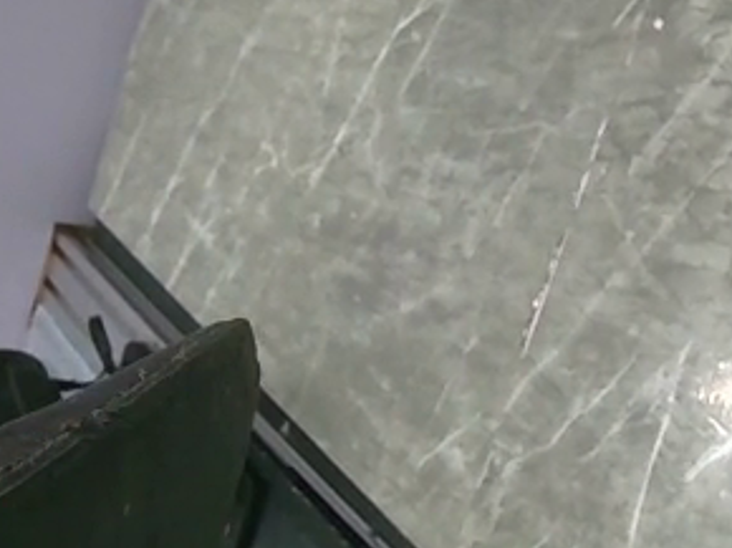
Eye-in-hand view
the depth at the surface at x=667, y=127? 36.4 cm
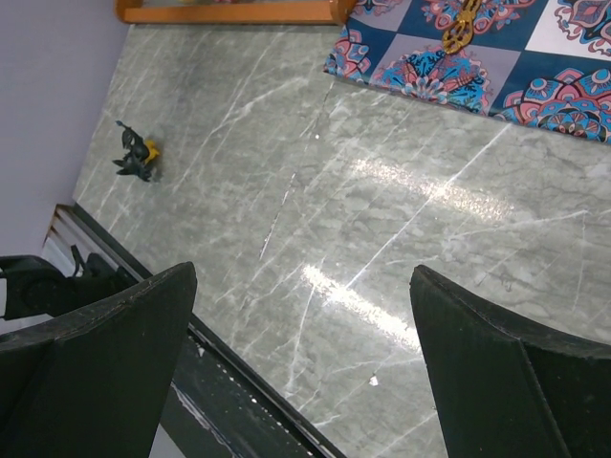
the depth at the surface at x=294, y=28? 43.7 cm
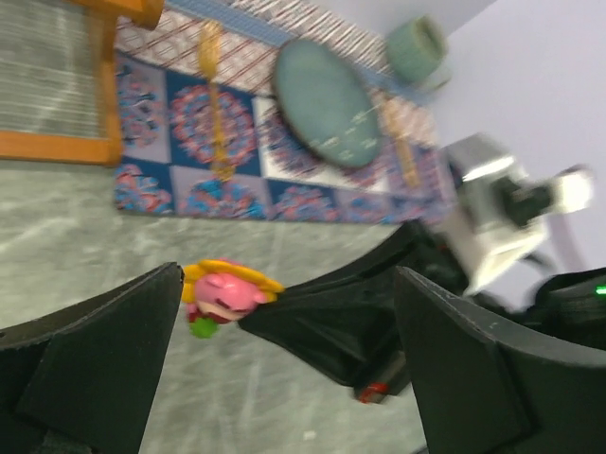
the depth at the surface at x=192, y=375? 33.9 cm
